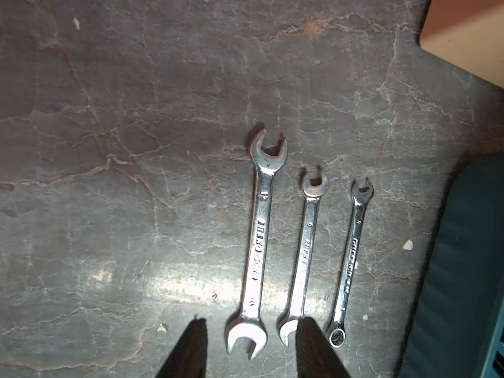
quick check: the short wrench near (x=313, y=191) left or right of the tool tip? The answer is right.
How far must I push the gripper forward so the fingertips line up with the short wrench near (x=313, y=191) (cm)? The short wrench near (x=313, y=191): 9.9cm.
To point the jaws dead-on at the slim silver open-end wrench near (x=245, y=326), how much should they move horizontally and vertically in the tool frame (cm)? Shift 0.5cm to the left and 8.4cm down.
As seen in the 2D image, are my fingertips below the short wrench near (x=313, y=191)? Yes.
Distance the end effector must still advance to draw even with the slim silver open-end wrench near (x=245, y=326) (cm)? Around 6.2cm to go.
